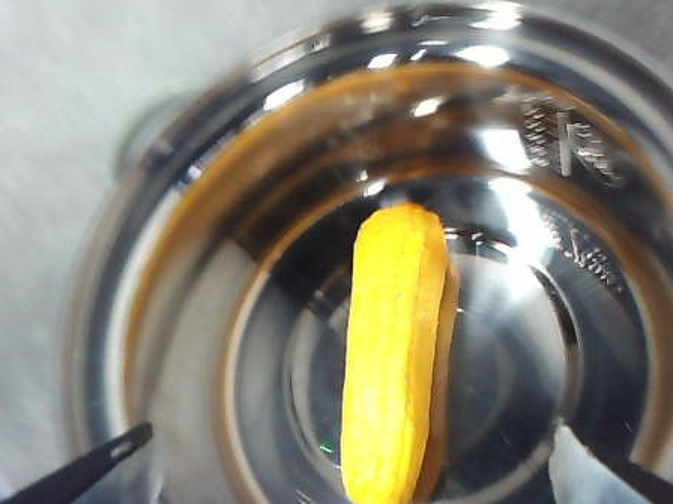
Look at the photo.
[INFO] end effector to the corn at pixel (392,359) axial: 125 mm
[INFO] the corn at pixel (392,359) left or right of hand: Right
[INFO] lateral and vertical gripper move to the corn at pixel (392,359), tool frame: Right: 15 mm, down: 42 mm
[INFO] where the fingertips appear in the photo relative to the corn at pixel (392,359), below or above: Below
